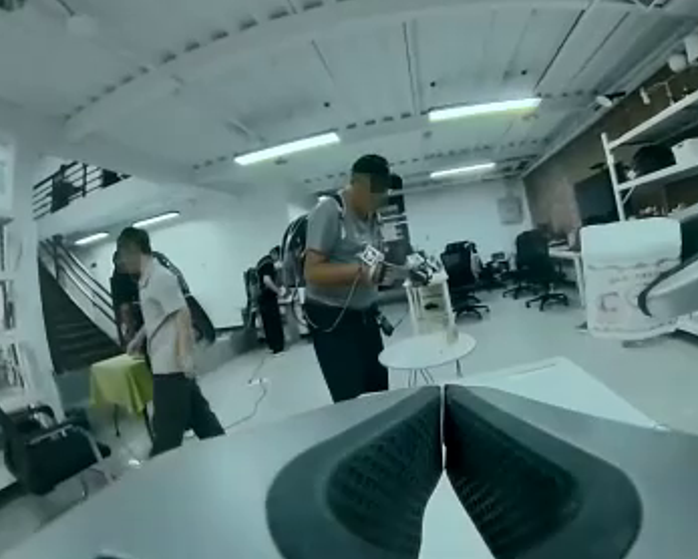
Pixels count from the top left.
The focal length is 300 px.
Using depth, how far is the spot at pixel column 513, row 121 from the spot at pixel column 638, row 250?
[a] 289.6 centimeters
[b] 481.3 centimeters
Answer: b
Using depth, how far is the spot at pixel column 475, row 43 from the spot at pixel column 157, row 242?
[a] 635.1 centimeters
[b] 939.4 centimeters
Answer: a
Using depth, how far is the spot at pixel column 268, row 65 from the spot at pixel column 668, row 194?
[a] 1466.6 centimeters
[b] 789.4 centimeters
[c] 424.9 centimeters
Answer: c
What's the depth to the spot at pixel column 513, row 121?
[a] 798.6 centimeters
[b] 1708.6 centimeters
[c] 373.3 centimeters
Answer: c
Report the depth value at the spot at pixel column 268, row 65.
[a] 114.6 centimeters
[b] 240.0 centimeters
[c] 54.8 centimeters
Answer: b
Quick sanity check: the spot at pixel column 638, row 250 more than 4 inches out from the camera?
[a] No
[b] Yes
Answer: b
